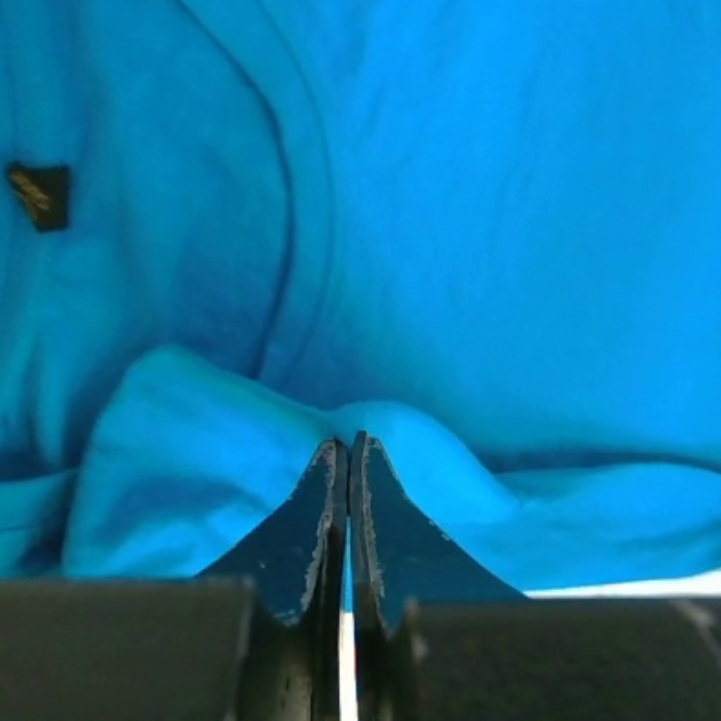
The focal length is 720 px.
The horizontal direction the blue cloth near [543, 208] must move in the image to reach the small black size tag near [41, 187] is left.
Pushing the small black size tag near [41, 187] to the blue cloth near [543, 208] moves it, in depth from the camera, farther
